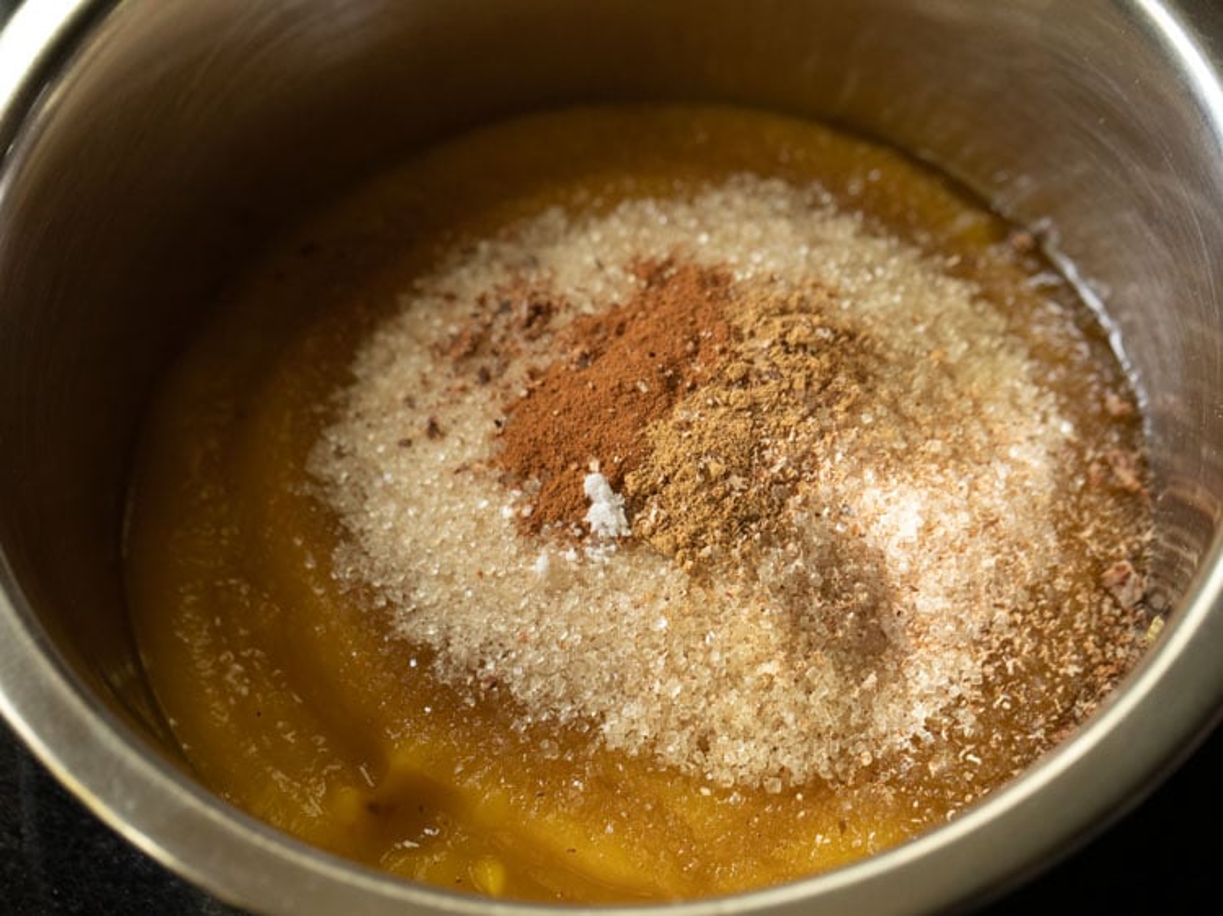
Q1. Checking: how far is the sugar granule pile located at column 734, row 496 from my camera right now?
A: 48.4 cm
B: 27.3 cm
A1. B: 27.3 cm

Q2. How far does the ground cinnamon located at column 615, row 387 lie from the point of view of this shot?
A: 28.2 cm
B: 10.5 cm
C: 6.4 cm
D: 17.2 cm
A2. A: 28.2 cm

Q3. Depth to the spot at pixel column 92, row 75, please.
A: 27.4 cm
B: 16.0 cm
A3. A: 27.4 cm

